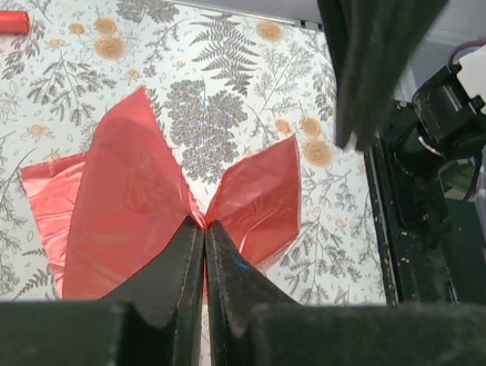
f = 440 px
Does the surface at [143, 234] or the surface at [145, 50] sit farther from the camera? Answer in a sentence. Comparing how far the surface at [143, 234] and the surface at [145, 50] are from the camera, the farther is the surface at [145, 50].
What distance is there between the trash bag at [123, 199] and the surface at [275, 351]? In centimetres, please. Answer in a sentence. The surface at [275, 351] lies at a distance from the trash bag at [123, 199] of about 12.1 cm.
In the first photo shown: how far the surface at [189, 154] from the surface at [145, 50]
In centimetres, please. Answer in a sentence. Taking depth into account, the surface at [189, 154] and the surface at [145, 50] are 17.0 cm apart.
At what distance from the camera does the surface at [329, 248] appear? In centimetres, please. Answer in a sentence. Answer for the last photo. The estimated depth of the surface at [329, 248] from the camera is 50.1 cm.
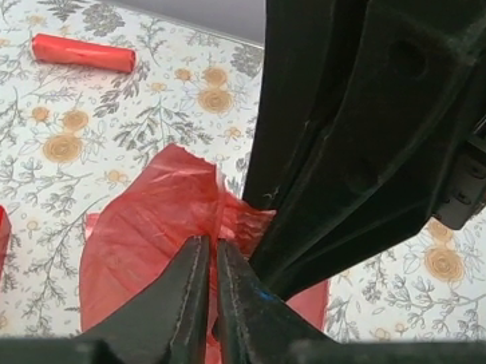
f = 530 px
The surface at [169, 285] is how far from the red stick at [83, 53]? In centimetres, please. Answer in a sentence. The Euclidean distance from the red stick at [83, 53] to the surface at [169, 285] measures 55.5 cm.
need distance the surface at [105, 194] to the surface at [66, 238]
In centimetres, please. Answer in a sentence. The distance separating the surface at [105, 194] and the surface at [66, 238] is roughly 6.0 cm.
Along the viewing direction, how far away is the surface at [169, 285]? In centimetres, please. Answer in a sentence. Measured from the camera, the surface at [169, 285] is 10.3 cm away.
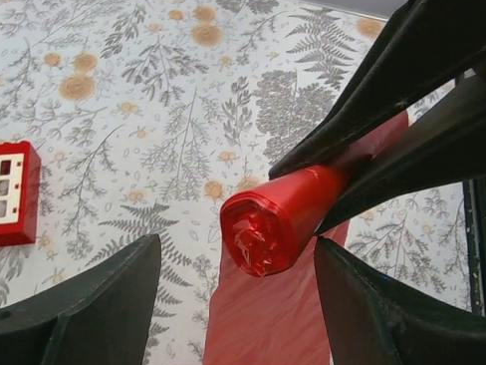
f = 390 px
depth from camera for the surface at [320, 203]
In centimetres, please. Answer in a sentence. The camera is separated from the surface at [320, 203] by 11.7 cm.
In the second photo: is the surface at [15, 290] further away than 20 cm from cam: Yes
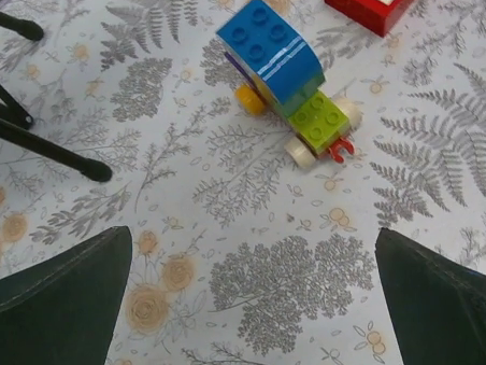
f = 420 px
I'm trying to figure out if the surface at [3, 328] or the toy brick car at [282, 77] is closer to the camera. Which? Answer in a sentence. Looking at the surface at [3, 328] and the toy brick car at [282, 77], the camera sits closer to the surface at [3, 328].
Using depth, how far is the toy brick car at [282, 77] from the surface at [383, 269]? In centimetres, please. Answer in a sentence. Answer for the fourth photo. The actual distance between the toy brick car at [282, 77] and the surface at [383, 269] is close to 13.1 cm.
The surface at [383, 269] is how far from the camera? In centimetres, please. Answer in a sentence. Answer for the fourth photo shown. Judging by eye, the surface at [383, 269] is 14.3 cm from the camera.
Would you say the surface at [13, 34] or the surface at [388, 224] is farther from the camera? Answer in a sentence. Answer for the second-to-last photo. Between the surface at [13, 34] and the surface at [388, 224], the one lying at greater depth is the surface at [13, 34].
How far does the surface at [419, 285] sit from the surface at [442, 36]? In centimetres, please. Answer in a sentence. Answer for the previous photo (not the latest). The estimated distance from the surface at [419, 285] to the surface at [442, 36] is 36.1 cm.
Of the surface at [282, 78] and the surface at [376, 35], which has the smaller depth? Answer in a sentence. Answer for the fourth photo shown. Comparing how far the surface at [282, 78] and the surface at [376, 35] are from the camera, the nearer is the surface at [282, 78].
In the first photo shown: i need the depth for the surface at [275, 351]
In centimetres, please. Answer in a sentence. In camera coordinates, the surface at [275, 351] has a depth of 3.2 cm.
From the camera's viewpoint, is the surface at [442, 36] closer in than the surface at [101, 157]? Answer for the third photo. Yes
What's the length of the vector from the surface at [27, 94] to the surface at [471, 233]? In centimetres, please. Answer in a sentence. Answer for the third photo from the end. The direct distance between the surface at [27, 94] and the surface at [471, 233] works out to 50.5 cm.
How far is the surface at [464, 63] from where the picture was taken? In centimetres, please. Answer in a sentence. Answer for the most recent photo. The depth at the surface at [464, 63] is 32.7 cm.
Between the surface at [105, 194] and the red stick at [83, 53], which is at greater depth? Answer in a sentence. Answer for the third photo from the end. Between the red stick at [83, 53] and the surface at [105, 194], the one that lies farther from the camera is the red stick at [83, 53].
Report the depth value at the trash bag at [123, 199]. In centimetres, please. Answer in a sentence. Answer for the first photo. Measured from the camera, the trash bag at [123, 199] is 14.5 cm away.
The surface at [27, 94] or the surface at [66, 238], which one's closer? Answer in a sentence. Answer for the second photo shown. Between the surface at [66, 238] and the surface at [27, 94], the one that comes first in depth is the surface at [66, 238].
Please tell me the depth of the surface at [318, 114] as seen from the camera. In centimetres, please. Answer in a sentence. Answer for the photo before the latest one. The z-distance from the camera to the surface at [318, 114] is 48.5 cm.
